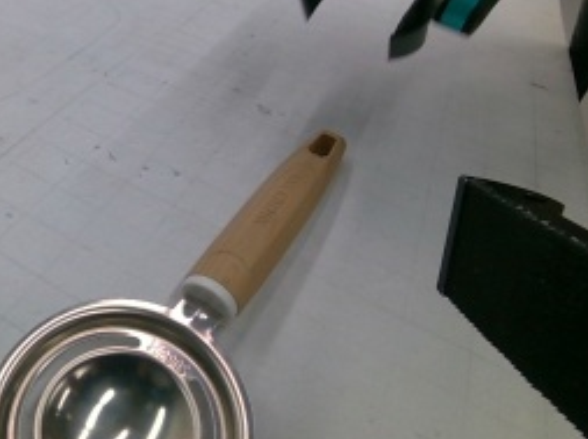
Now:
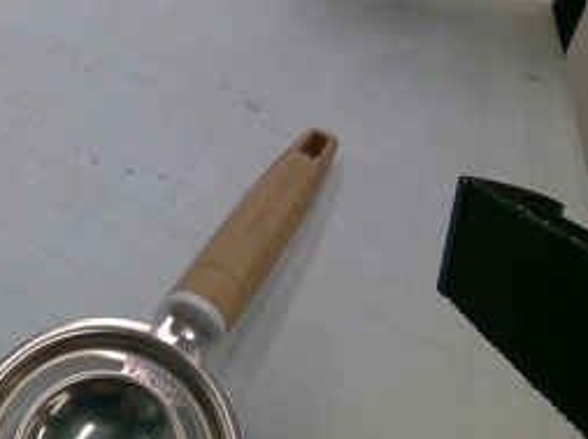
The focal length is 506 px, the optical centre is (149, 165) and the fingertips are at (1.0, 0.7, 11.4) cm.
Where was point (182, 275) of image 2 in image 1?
[196, 262]
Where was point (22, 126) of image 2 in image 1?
[44, 125]
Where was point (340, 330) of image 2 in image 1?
[346, 318]
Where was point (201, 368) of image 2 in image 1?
[212, 346]
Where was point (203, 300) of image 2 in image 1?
[216, 283]
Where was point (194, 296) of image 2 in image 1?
[206, 279]
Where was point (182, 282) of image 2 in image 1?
[195, 267]
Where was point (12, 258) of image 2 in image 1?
[35, 245]
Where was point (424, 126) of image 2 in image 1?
[431, 130]
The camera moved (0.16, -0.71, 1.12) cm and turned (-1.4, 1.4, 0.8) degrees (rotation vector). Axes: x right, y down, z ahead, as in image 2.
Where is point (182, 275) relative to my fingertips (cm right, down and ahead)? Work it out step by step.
Same point in image 1: (196, 262)
Lens distortion: small
With the camera's turn undone = (196, 262) rotated by (1.4, -1.4, -0.8) degrees = (185, 248)
Disparity in y = 248 - 275 = -27 px
Pixels from centre = 248 - 165 = 83 px
Depth = (focal length · move down - pixels from centre · move ahead) / disparity = (506 · (-0.71) - 83 · 1.12) / (-27) = (-359.26 - 92.96) / (-27) = -452.22 / (-27) = 16.7 cm
Right of the camera = (x - centre x) · depth / focal length = (182 - 149) · 16.7 / 506 = 1.1 cm
Down from the camera = (y - centre y) · depth / focal length = (275 - 165) · 16.7 / 506 = 3.6 cm
From the fingertips = (right, down, depth) - fingertips = (1.1, 3.6, 16.7) - (1.0, 0.7, 11.4) = (0.1, 2.9, 5.3) cm
Between the fingers? no
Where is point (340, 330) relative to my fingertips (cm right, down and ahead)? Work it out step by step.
Same point in image 1: (346, 318)
Lens distortion: small
With the camera's turn undone = (346, 318) rotated by (1.4, -1.4, -0.8) degrees = (333, 301)
Disparity in y = 301 - 330 = -29 px
Pixels from centre = 301 - 165 = 136 px
Depth = (focal length · move down - pixels from centre · move ahead) / disparity = (506 · (-0.71) - 136 · 1.12) / (-29) = (-359.26 - 152.32) / (-29) = -511.58 / (-29) = 17.6 cm
Right of the camera = (x - centre x) · depth / focal length = (340 - 149) · 17.6 / 506 = 6.6 cm
Down from the camera = (y - centre y) · depth / focal length = (330 - 165) · 17.6 / 506 = 5.7 cm
From the fingertips = (right, down, depth) - fingertips = (6.6, 5.7, 17.6) - (1.0, 0.7, 11.4) = (5.6, 5.0, 6.2) cm
Between the fingers? no
